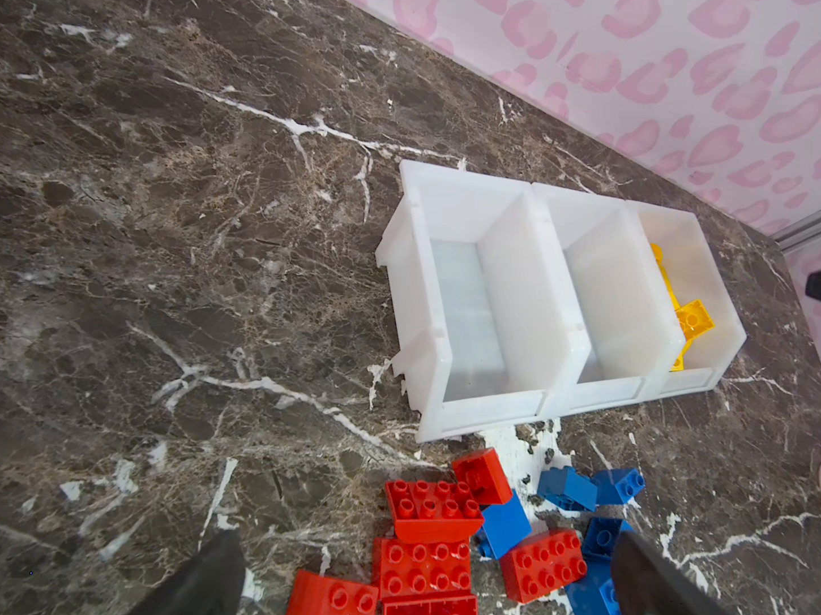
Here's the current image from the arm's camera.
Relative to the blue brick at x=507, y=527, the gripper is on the left.
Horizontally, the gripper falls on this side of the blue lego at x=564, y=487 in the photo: left
